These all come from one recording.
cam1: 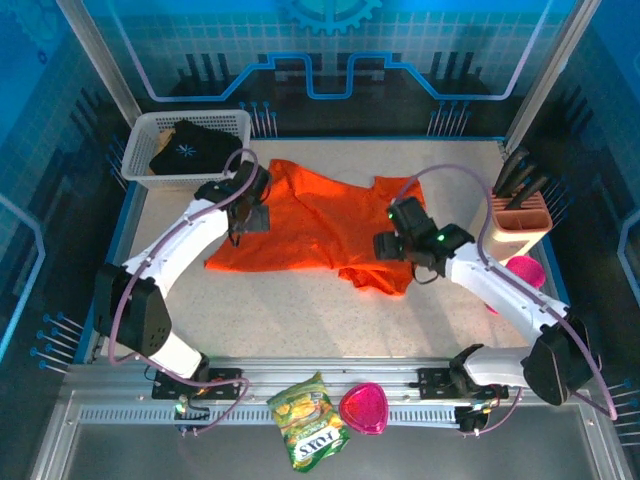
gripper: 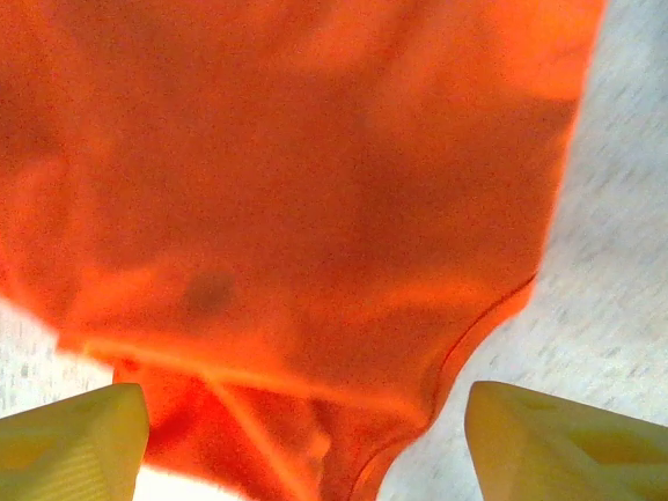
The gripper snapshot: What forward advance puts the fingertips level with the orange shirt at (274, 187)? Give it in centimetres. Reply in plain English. Ignoring sideways offset, the orange shirt at (274, 187) is ahead of the fingertips along the gripper's axis by 15.8 centimetres.
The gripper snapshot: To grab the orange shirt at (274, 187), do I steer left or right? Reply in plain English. To bring the tool in line with the orange shirt at (274, 187), nudge it left.
